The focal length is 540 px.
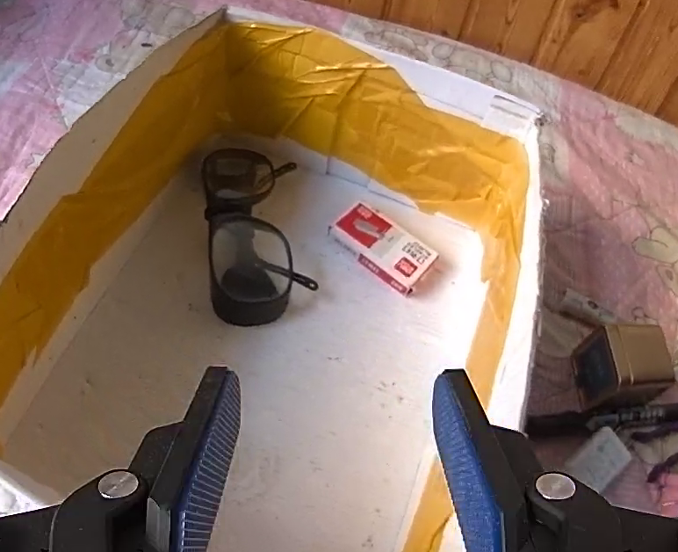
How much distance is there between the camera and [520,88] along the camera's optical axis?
0.54 metres

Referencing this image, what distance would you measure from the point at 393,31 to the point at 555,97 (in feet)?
0.64

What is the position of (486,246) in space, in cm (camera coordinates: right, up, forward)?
(10.1, 1.9, 36.3)

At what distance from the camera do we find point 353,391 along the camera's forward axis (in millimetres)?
316

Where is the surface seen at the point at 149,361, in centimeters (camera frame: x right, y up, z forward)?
(-11.0, -5.1, 30.2)

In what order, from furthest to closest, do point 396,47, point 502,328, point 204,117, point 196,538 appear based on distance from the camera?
1. point 396,47
2. point 204,117
3. point 502,328
4. point 196,538

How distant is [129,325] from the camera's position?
31.2 centimetres

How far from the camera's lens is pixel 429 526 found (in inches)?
9.02

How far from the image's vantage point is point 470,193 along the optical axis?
378mm

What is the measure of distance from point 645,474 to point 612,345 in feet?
0.32

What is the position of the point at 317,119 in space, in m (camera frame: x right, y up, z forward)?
(-0.015, 0.110, 0.375)

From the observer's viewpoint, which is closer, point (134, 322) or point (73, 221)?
point (73, 221)

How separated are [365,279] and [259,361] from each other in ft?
0.30

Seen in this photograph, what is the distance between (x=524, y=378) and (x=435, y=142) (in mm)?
209

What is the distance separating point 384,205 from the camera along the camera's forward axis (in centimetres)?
40.3

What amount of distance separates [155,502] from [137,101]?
0.26 meters

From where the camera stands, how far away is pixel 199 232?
361mm

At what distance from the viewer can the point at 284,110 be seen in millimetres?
377

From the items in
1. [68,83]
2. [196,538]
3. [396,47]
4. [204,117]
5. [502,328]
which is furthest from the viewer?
[396,47]

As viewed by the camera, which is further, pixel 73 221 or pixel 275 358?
pixel 275 358

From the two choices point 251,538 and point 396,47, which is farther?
point 396,47

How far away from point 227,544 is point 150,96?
0.25 m

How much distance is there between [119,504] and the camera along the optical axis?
74 millimetres
